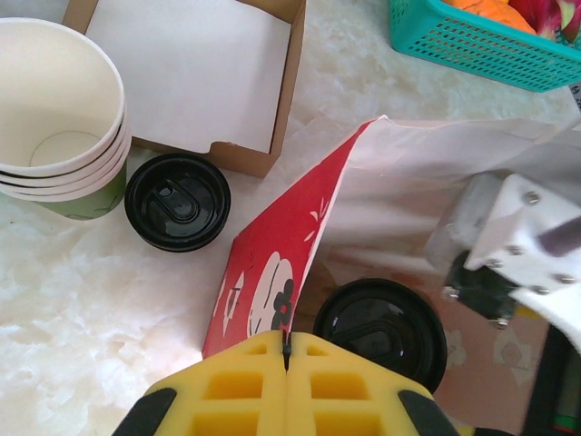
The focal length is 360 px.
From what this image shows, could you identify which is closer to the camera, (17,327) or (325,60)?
(17,327)

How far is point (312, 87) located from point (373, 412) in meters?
0.418

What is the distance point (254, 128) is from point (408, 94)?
23.1 centimetres

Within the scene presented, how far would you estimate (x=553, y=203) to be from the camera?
124 mm

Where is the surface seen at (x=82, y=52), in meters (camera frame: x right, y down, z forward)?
(-0.115, -0.096, 0.202)

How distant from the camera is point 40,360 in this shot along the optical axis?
282 mm

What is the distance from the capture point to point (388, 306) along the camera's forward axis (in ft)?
0.796

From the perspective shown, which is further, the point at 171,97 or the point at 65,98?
the point at 171,97

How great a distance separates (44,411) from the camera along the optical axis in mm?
275

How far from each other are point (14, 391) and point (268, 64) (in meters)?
0.385

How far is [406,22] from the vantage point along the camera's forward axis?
43.9 centimetres

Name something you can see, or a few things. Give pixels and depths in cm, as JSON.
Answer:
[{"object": "open brown box", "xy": [195, 76], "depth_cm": 37.2}, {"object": "loose black lid", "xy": [177, 203], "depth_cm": 32.7}, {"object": "lidded coffee", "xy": [381, 331], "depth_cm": 23.8}]

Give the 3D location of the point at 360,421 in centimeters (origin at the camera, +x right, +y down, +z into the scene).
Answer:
(1.3, 3.4, 6.0)

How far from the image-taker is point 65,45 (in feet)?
0.655

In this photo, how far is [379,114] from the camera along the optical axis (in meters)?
0.452

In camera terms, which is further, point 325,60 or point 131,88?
point 325,60

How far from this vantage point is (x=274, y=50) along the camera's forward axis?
1.349ft

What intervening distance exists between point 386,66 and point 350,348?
1.268 ft
